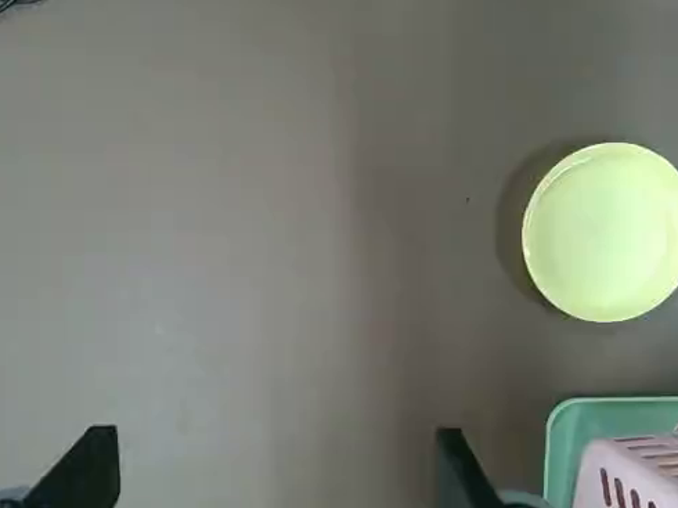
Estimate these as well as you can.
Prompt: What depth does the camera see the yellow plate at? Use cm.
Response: 56.5 cm.

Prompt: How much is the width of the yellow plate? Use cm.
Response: 18.7 cm.

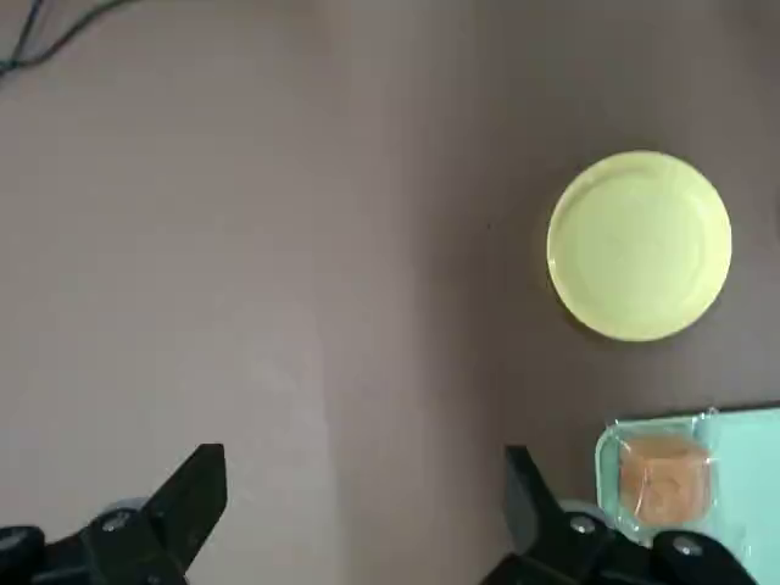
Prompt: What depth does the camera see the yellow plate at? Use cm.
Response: 48.0 cm.

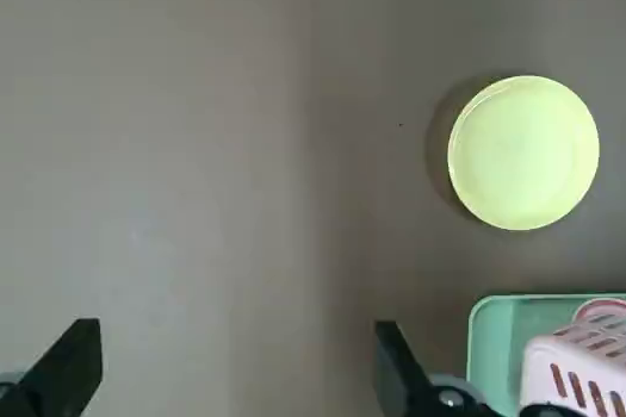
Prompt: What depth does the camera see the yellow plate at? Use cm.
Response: 56.7 cm.

